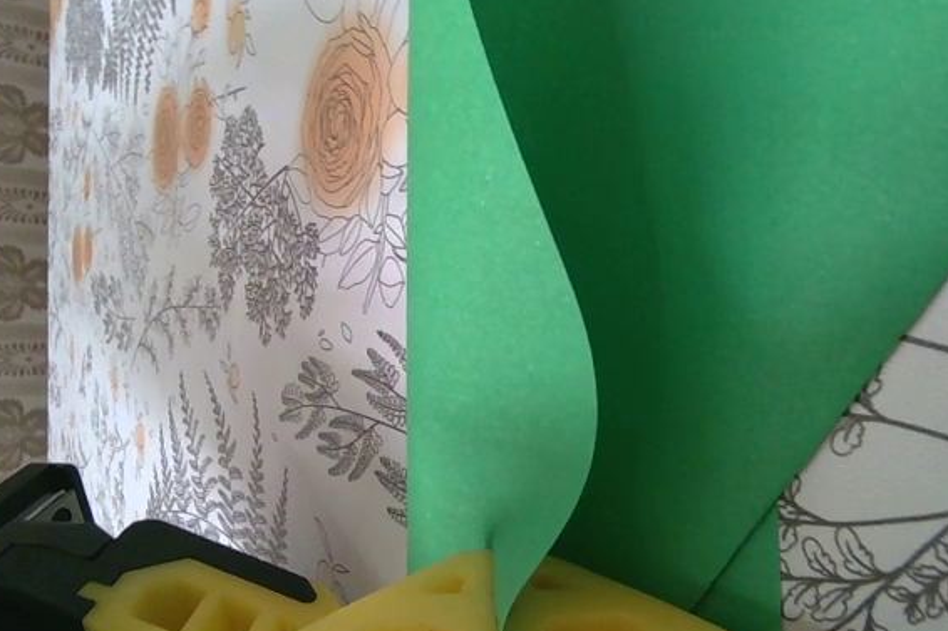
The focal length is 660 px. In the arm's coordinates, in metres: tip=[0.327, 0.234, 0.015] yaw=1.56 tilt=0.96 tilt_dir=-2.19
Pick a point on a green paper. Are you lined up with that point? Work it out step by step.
Green paper: pixel (503, 402)
Going straight down, the gripper lands at: (534, 572)
Error right in the picture ≈ 0.009 m, ignoring height (the point only appears left of the landing spot because of the viewpoint)
Error up in the picture ≈ 0.026 m
Picture right, in the arm's axes = (cos(yaw), sin(yaw)) = (cos(1.56), sin(1.56)) = (0.011, 1.000)
Picture up, in the arm's axes = (-sin(yaw), cos(yaw)) = (-1.000, 0.011)
Move = error right × picture right + error up × picture up = 0.009 × (0.011, 1.000) + 0.026 × (-1.000, 0.011) = (-0.026, 0.009) m
New position = tip + move = (0.327, 0.234) + (-0.026, 0.009) = (0.301, 0.243) m
Length of the move = √((-0.026)² + 0.009²) = 0.028 m
Lined up (within 0.02 m)? 0.028 ≥ 0.02, so no
